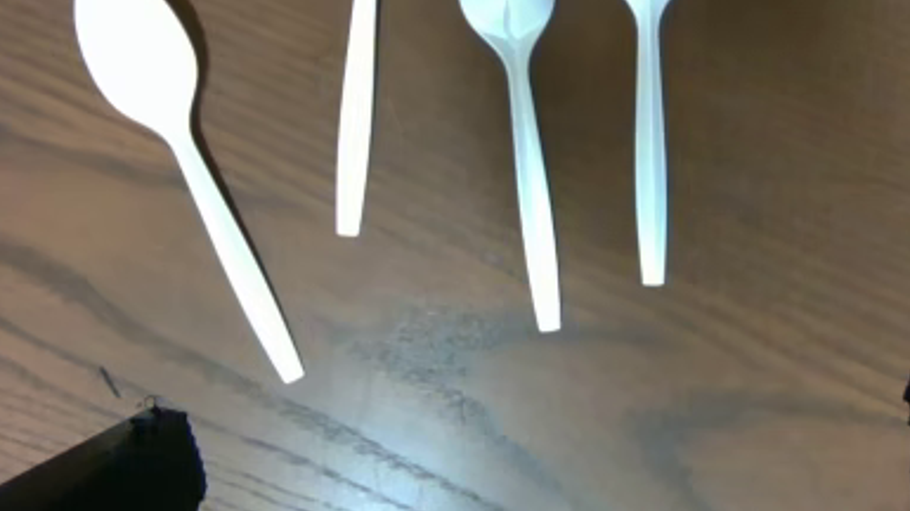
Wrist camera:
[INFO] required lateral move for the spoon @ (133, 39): left
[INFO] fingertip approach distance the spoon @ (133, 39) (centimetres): 21
